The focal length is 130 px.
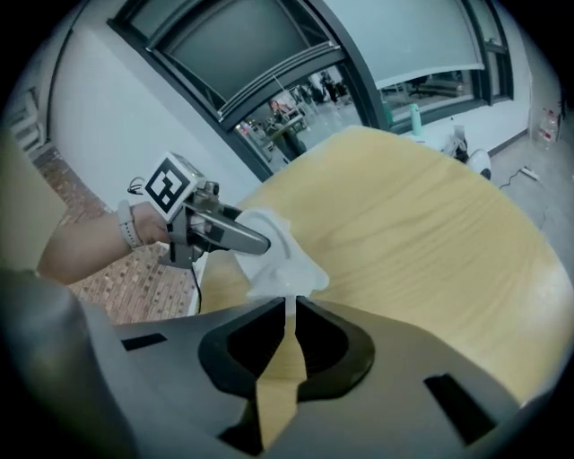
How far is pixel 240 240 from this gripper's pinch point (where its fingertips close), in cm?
10.2

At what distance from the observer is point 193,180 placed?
144 mm

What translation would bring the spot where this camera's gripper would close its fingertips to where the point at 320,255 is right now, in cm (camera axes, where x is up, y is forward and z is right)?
(1.8, 6.9, 5.1)

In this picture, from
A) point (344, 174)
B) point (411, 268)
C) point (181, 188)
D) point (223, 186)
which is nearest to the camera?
point (411, 268)

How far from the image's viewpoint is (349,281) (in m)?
0.137

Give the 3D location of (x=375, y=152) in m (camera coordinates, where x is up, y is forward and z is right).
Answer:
(0.148, 0.215, 0.171)

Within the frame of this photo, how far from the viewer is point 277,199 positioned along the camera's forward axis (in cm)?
32.9

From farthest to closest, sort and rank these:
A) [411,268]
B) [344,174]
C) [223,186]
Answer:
[223,186], [344,174], [411,268]

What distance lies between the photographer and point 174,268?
112.9 cm

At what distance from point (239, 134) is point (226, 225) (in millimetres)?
941

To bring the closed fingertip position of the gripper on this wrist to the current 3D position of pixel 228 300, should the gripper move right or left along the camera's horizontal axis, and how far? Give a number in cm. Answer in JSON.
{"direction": "left", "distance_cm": 11.0}

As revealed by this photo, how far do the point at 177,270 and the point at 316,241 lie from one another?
1.575 m

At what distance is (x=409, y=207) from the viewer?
0.131m

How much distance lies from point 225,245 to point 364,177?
9.53 inches

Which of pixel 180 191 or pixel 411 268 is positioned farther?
pixel 180 191

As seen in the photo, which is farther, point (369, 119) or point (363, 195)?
point (369, 119)

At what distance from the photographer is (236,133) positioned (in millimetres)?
767

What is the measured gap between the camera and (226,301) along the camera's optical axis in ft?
0.783

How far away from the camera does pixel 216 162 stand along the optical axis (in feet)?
1.923

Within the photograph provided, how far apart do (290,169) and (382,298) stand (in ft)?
1.253

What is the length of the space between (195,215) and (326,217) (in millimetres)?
194

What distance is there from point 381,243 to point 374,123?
1020mm

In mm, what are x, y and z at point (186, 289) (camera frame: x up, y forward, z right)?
(-621, 1139, -1048)

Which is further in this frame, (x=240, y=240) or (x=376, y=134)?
(x=376, y=134)

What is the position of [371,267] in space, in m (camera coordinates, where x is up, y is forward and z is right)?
(-0.041, 0.129, 0.091)

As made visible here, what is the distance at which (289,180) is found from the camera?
0.349 meters
